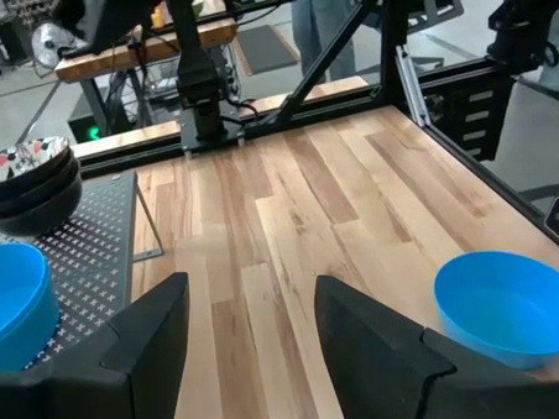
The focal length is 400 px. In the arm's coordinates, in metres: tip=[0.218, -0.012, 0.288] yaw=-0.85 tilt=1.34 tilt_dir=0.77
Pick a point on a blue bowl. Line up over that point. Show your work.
Blue bowl: pixel (515, 310)
Going straight down, the gripper lands: below the image
Offset right in the image ≈ 0.229 m
Offset up in the image ≈ 0.206 m
Image right, in the arm's axes = (cos(yaw), sin(yaw)) = (cos(-0.85), sin(-0.85)) = (0.660, -0.751)
Image up, in the arm's axes = (-sin(yaw), cos(yaw)) = (0.751, 0.660)
Move = offset right × image right + offset up × image up = 0.229 × (0.660, -0.751) + 0.206 × (0.751, 0.660) = (0.306, -0.036) m
New position = tip + move = (0.218, -0.012) + (0.306, -0.036) = (0.524, -0.048) m
Length of the move = √(0.306² + (-0.036)²) = 0.308 m
Lined up already (within 0.02 m)? 0.308 ≥ 0.02, so no
